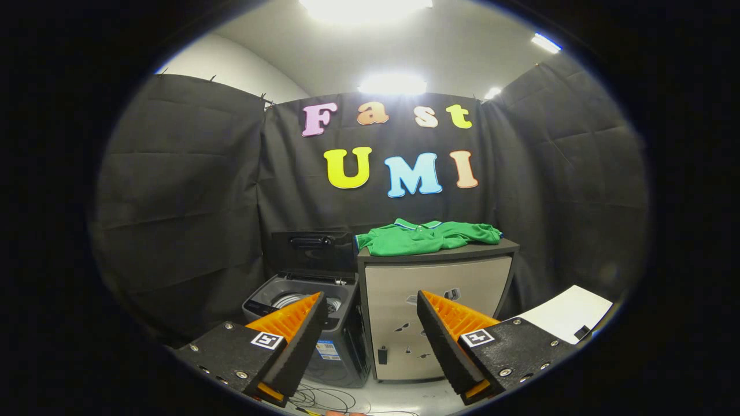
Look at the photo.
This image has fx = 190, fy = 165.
1. Which is farther out, the cabinet seen at (393, 312) or pixel (488, 333)?
The cabinet seen at (393, 312)
2. Depth ordering question: pixel (250, 329) in front of the open washing machine seen at (348, 339) relative to the camera?
Yep
3. Which is farther from the spot the photo was taken from, pixel (400, 181) or pixel (491, 275)?
Pixel (400, 181)
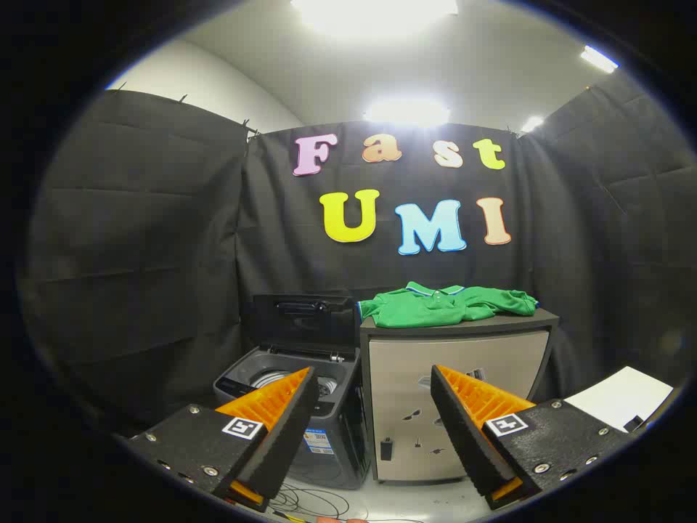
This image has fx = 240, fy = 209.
4. Which is farther out, pixel (399, 311) or pixel (407, 176)?
Pixel (407, 176)
5. Depth ordering question: the taller beige cabinet seen at (411, 397) in front of pixel (214, 232) relative to the camera?
Yep
6. Which is farther from the spot the photo was taken from, pixel (515, 276) or pixel (367, 138)?
Pixel (367, 138)
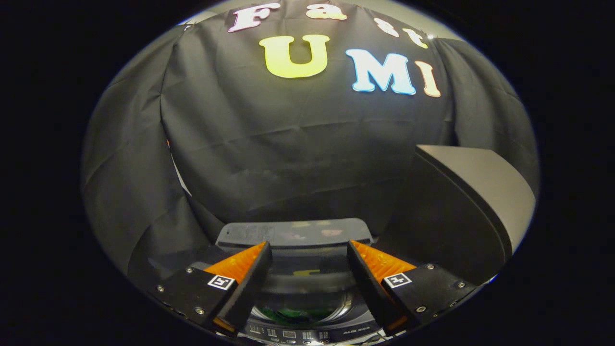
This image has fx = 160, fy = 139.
7. Which is farther out, pixel (349, 169) or the grey hinged washing machine lid seen at (294, 233)?
Pixel (349, 169)
8. Depth ordering question: pixel (264, 161) in front of pixel (363, 219) relative to the camera?
Yep
9. Which is farther from the spot the photo was taken from, pixel (302, 199) or pixel (290, 130)?
Pixel (302, 199)
